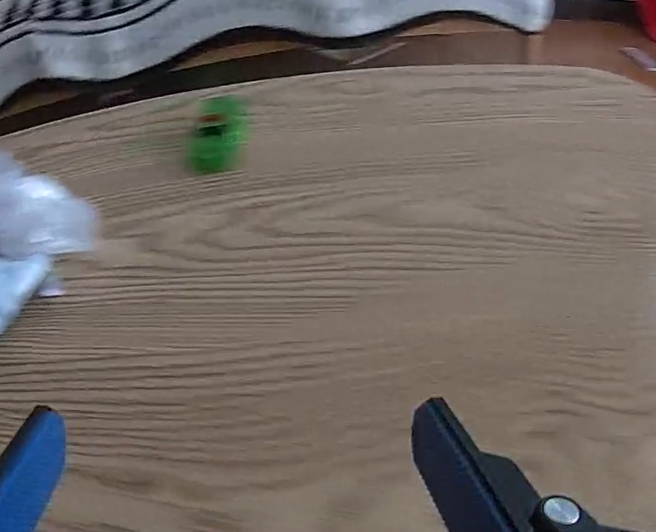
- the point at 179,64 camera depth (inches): 34.9
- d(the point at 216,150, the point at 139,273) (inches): 4.3
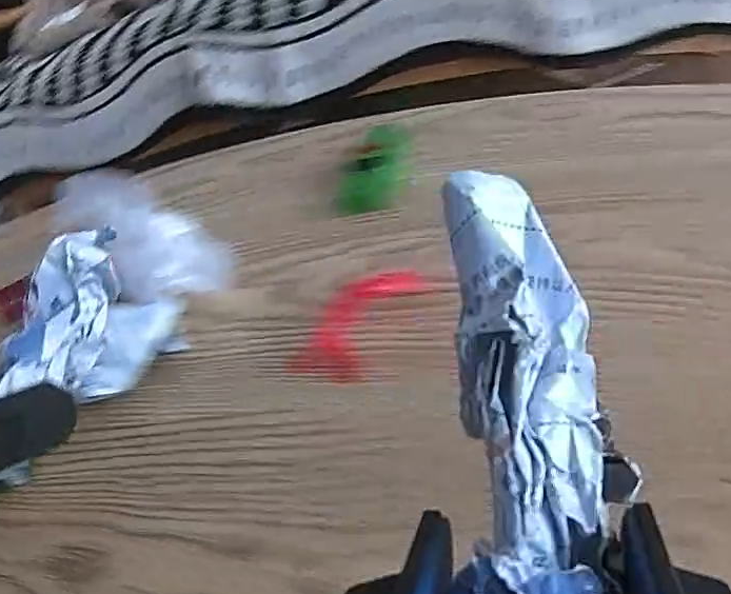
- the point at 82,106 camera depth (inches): 42.1
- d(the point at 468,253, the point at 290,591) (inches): 6.7
